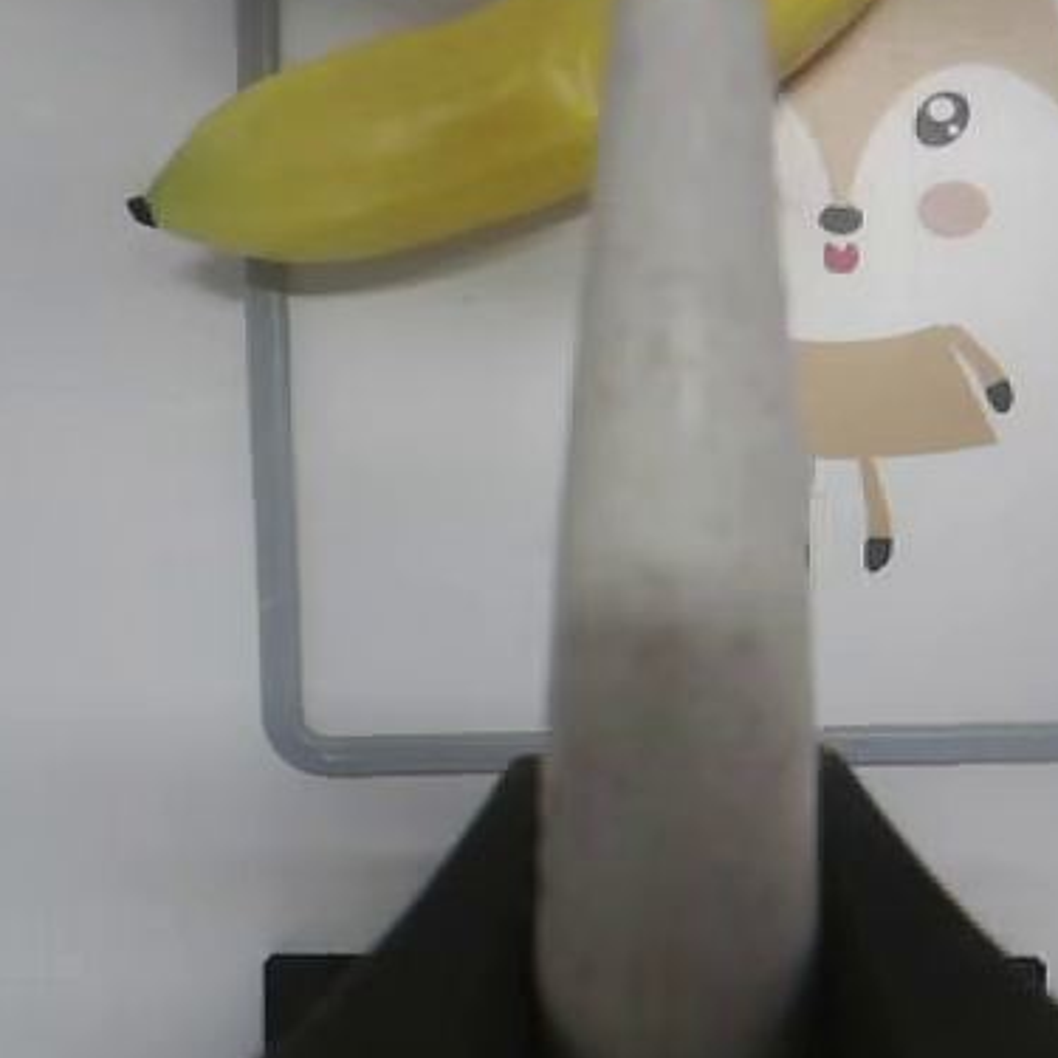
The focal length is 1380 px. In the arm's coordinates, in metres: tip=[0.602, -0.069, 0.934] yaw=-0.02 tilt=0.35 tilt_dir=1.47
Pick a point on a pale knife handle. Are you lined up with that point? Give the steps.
Pale knife handle: pixel (675, 523)
Going straight down, the gripper lands at: (680, 874)
Error right in the image ≈ -0.001 m
Error up in the image ≈ 0.032 m
Image right, in the arm's axes = (cos(yaw), sin(yaw)) = (cos(-0.02), sin(-0.02)) = (1.000, -0.020)
Image up, in the arm's axes = (-sin(yaw), cos(yaw)) = (0.020, 1.000)
Move = error right * image right + error up * image up = -0.001 * (1.000, -0.020) + 0.032 * (0.020, 1.000) = (0.000, 0.032) m
Target = tip + move = (0.602, -0.069) + (0.000, 0.032) = (0.602, -0.037) m
Length of the move = sqrt(0.000^2 + 0.032^2) = 0.032 m
Lined up (within 0.02 m)? 0.032 >= 0.02, so no
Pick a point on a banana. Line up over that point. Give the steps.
Banana: pixel (438, 128)
Going straight down, the gripper lands at: (680, 874)
Error right in the image ≈ -0.034 m
Error up in the image ≈ 0.093 m
Image right, in the arm's axes = (cos(yaw), sin(yaw)) = (cos(-0.02), sin(-0.02)) = (1.000, -0.020)
Image up, in the arm's axes = (-sin(yaw), cos(yaw)) = (0.020, 1.000)
Move = error right * image right + error up * image up = -0.034 * (1.000, -0.020) + 0.093 * (0.020, 1.000) = (-0.032, 0.094) m
Target = tip + move = (0.602, -0.069) + (-0.032, 0.094) = (0.570, 0.025) m
Length of the move = sqrt((-0.032)^2 + 0.094^2) = 0.099 m
Already lined up (within 0.02 m)? 0.099 >= 0.02, so no
